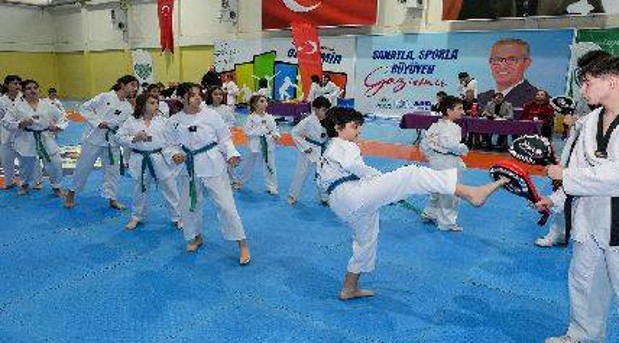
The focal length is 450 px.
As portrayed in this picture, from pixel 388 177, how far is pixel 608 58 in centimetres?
160

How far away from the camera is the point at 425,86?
15.9 m

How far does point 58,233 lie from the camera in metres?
5.56

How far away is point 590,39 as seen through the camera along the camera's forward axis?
12.7m

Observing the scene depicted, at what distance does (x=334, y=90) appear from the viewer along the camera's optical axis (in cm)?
1402

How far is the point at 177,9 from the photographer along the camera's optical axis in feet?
75.8

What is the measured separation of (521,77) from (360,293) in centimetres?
1248

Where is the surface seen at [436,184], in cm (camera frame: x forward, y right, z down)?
(298, 86, 9)

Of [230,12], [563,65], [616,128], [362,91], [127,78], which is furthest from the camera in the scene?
[230,12]

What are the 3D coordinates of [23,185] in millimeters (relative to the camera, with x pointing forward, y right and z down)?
(7264, -4479, 217)

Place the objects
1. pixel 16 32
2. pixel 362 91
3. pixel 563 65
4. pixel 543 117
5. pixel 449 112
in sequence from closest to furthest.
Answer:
pixel 449 112, pixel 543 117, pixel 563 65, pixel 362 91, pixel 16 32

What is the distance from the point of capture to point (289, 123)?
15535mm

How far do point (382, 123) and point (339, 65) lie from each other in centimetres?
341

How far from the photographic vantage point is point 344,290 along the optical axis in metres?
3.95

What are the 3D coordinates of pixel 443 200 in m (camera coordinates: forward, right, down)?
(5.61, 1.71, 0.36)

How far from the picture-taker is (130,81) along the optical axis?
20.9ft

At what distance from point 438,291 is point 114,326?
2.73m

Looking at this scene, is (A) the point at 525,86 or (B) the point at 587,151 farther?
(A) the point at 525,86

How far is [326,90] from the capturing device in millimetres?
13886

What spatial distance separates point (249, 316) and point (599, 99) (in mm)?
2962

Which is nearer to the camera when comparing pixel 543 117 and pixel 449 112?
pixel 449 112

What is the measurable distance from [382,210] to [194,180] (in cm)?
283

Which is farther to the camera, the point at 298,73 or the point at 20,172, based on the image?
the point at 298,73
